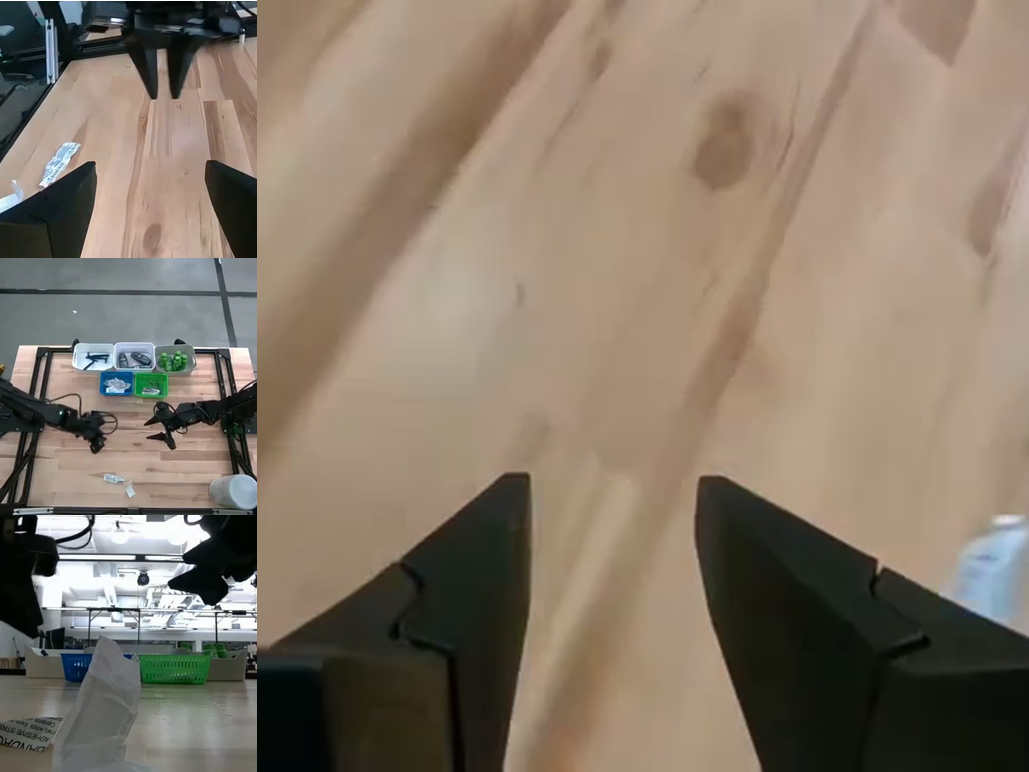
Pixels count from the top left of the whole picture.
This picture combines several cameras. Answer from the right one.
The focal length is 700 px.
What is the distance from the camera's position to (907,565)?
0.786 ft

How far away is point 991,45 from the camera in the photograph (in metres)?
0.309

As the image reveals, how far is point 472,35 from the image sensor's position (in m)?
0.194

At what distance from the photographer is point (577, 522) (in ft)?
0.609

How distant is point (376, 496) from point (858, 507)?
0.497 ft

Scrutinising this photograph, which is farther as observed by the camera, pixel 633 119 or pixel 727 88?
pixel 727 88

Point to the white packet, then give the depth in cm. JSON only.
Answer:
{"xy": [991, 568], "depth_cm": 25.2}

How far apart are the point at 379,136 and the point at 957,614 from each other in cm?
17.0

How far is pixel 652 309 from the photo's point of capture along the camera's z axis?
8.19 inches

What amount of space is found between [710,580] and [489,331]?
0.107m

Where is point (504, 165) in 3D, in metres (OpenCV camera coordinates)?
(-0.039, -0.062, 0.192)

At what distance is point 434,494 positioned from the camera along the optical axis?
16.8 centimetres

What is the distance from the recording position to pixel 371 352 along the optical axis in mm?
166

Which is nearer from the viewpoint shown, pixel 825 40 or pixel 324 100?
pixel 324 100

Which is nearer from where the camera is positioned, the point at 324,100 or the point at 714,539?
the point at 714,539

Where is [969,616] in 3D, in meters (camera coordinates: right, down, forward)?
(0.030, 0.021, 0.068)

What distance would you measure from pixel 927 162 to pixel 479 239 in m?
0.182

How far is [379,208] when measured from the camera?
17.3cm
